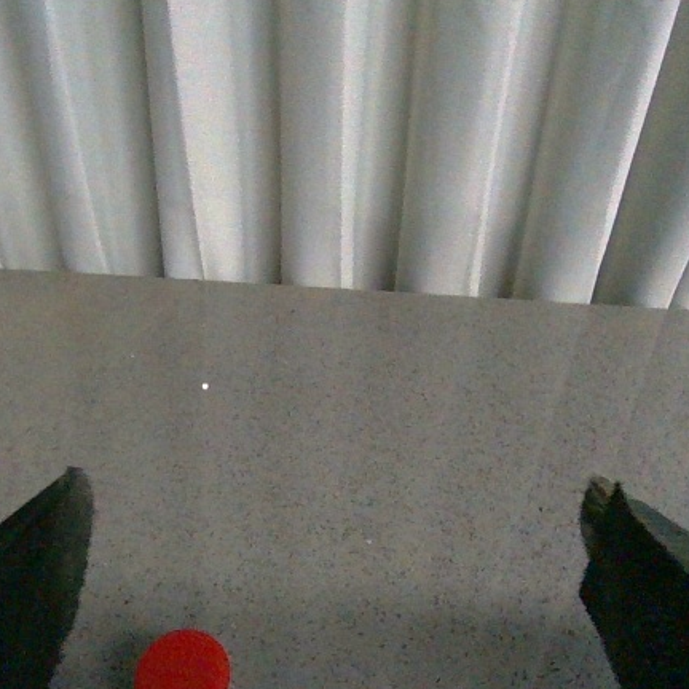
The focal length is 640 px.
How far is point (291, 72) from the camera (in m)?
0.585
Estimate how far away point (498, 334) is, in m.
0.642
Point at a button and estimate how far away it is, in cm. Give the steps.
Position in the image: (182, 675)
Edges: (134, 680), (230, 680)
Size in pixels = 230 - 134 = 96 px
True size: about 3.9 cm
Depth = focal length * true size / size in pixels = 640 * 3.9 / 96 = 26.0 cm
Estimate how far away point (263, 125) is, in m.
0.632
